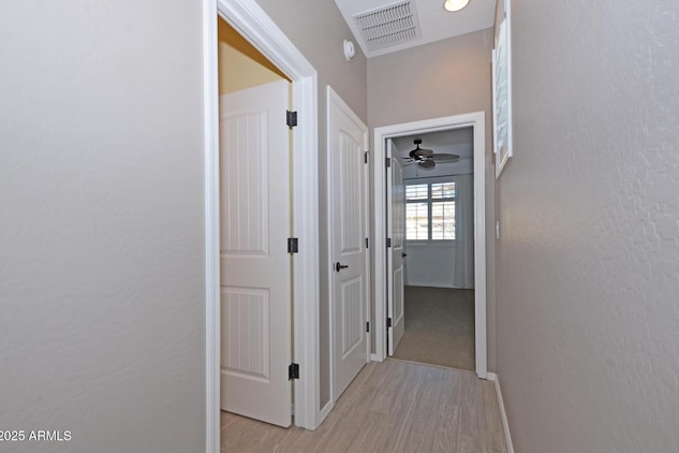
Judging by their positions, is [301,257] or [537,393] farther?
[301,257]

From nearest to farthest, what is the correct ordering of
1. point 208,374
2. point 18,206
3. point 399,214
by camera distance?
point 18,206 < point 208,374 < point 399,214

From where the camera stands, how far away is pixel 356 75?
2.53 meters

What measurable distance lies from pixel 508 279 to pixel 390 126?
1.65 metres

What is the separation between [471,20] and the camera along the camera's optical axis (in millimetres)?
2321

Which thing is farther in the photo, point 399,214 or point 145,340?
point 399,214

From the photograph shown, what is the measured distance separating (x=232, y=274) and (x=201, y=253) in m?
0.89

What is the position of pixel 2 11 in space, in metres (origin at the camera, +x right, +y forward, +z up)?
(-0.68, 0.60, 0.43)

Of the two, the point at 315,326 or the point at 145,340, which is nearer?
the point at 145,340

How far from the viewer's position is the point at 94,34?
0.75m

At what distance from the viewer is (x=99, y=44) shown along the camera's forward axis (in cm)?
75

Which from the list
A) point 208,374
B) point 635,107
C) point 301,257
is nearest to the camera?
point 635,107

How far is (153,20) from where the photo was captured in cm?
88

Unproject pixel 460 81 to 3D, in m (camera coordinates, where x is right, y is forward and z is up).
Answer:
(1.00, 2.47, 1.20)

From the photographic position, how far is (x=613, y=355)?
1.62 feet

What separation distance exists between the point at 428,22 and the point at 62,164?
2566 mm

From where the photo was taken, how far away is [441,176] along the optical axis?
6385 millimetres

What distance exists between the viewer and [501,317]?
1.96 meters

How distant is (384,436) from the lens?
1.69m

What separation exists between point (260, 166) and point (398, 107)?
150cm

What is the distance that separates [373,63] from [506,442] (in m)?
2.98

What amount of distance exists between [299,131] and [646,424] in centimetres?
173

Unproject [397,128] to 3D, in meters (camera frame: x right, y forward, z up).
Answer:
(0.52, 2.66, 0.87)
